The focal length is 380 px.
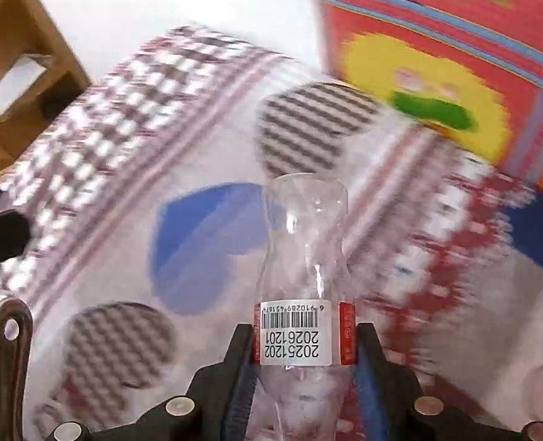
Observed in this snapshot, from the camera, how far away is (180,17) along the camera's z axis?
354 mm

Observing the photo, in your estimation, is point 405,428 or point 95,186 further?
point 95,186

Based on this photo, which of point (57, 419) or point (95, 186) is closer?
point (57, 419)

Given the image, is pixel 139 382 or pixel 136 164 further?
pixel 136 164

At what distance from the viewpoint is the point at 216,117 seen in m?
0.258

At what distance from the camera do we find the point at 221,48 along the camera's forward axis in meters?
0.297

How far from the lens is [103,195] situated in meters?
0.250

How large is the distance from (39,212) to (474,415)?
1.026ft

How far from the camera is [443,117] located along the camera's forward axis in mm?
207

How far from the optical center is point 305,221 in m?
0.112

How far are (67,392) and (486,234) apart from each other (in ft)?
0.834

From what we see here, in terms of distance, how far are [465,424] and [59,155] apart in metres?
0.330

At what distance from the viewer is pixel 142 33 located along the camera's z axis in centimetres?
45.9

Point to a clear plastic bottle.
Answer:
(304,256)

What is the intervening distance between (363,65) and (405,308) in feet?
0.498

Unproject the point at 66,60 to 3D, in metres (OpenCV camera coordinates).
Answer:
(-0.645, -0.495, 0.981)

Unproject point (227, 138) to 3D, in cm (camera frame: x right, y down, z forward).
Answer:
(-3.0, -5.4, 24.7)

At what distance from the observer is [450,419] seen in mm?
67
